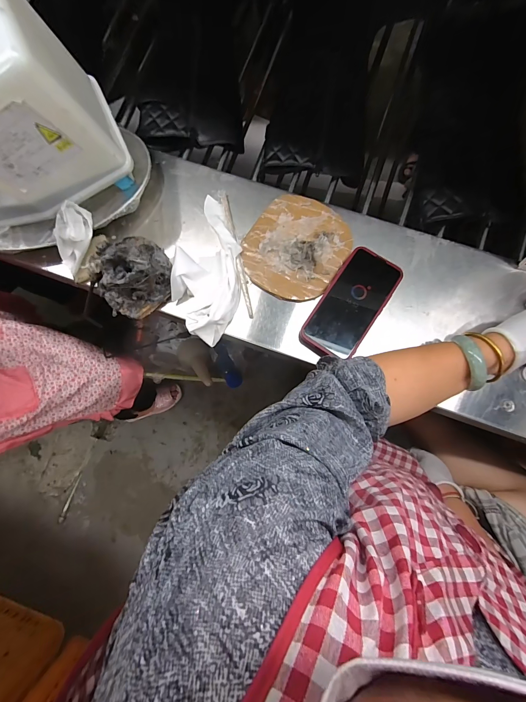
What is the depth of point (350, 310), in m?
0.395
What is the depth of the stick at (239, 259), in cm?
42.3
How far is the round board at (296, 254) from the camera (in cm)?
41.7
